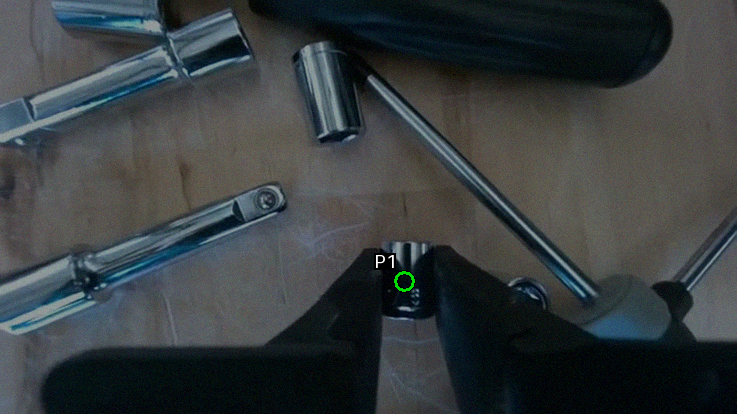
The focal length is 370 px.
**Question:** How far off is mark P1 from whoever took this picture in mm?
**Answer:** 99 mm.

